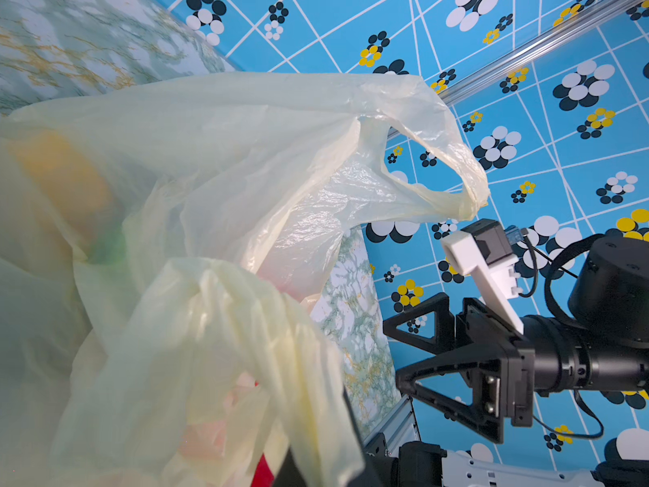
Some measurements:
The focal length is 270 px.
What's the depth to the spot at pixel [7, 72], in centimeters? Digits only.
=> 24.1
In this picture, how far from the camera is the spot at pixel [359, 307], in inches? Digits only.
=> 27.5
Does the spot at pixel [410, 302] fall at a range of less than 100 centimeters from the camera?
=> yes
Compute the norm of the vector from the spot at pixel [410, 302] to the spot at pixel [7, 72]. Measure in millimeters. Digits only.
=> 840
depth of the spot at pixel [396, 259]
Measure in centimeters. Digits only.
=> 83.8
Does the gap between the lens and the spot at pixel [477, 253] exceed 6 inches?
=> yes
